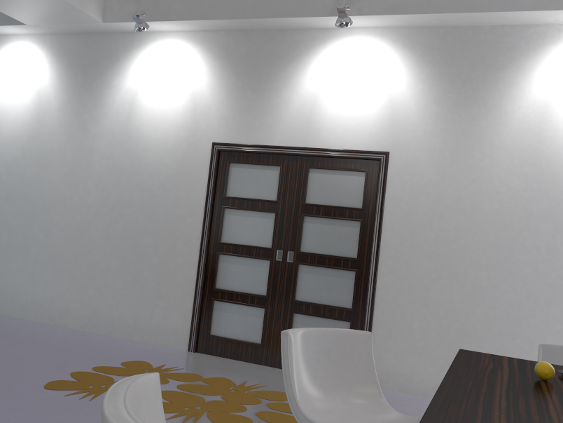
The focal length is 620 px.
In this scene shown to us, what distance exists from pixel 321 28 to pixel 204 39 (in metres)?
1.25

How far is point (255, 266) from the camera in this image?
234 inches

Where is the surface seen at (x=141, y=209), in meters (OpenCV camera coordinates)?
(-1.44, -0.02, 6.37)

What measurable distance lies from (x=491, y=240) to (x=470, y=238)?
6.8 inches

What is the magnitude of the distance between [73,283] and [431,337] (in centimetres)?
372

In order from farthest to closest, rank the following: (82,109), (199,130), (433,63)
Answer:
(82,109) > (199,130) > (433,63)

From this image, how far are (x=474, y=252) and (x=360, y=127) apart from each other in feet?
4.83

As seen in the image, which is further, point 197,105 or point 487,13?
point 197,105

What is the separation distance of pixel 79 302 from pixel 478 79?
4.52 metres

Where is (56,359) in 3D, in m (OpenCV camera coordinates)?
(-1.85, 1.22, 5.10)

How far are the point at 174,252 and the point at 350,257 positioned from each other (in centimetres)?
180

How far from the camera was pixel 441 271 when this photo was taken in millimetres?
5323

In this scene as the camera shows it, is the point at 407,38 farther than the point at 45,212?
No

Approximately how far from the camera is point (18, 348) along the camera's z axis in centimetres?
531

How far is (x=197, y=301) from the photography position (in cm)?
606

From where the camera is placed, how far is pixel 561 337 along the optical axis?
16.3 feet

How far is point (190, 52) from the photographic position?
6317mm

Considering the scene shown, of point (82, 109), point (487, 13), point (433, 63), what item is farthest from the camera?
point (82, 109)

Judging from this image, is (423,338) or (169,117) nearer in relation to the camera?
(423,338)

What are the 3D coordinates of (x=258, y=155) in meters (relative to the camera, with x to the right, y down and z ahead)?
(-0.22, -0.54, 5.99)

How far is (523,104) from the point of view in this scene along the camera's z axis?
17.1 ft

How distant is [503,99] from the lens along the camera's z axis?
526 cm

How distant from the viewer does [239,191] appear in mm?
6053
